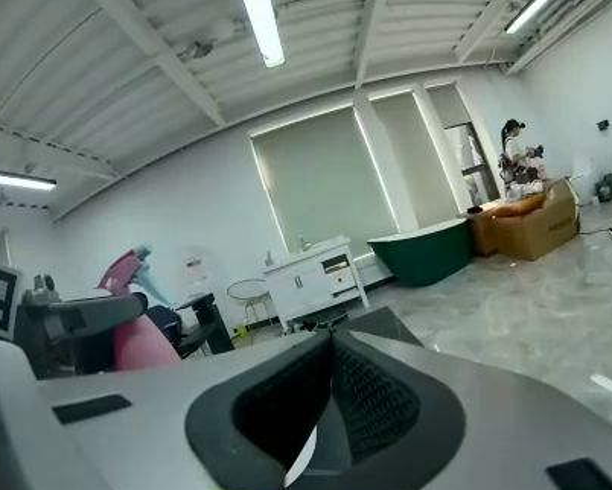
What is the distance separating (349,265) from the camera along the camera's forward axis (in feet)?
8.28

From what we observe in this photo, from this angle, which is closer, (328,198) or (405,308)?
(405,308)

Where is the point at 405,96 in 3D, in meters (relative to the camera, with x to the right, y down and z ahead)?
(1.513, -2.275, 2.882)

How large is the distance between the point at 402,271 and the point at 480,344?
4.492ft

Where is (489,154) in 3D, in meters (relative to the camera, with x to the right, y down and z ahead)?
(2.923, -1.393, 2.811)

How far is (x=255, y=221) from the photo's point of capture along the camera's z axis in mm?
3095

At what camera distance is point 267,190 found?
10.145ft

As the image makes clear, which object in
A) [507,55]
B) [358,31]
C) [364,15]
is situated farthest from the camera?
[507,55]

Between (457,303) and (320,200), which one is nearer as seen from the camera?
(457,303)

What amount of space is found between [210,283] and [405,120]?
3686 millimetres

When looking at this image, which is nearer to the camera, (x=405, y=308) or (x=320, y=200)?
(x=405, y=308)

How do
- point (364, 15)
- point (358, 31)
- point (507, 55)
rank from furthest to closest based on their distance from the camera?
1. point (507, 55)
2. point (358, 31)
3. point (364, 15)

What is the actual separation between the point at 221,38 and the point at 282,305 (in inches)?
103.57

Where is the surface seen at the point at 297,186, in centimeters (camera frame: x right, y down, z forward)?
(-12.3, -80.5, 309.8)

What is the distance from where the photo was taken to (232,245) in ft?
10.24

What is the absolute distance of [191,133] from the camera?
279.3cm

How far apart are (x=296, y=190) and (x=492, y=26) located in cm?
358.7

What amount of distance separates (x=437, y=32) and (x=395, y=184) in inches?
88.04

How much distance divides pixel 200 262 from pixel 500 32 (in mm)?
5577

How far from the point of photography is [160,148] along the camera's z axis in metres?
2.83

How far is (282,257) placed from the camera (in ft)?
9.76

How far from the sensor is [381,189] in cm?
305.4

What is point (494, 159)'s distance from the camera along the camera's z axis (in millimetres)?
2769
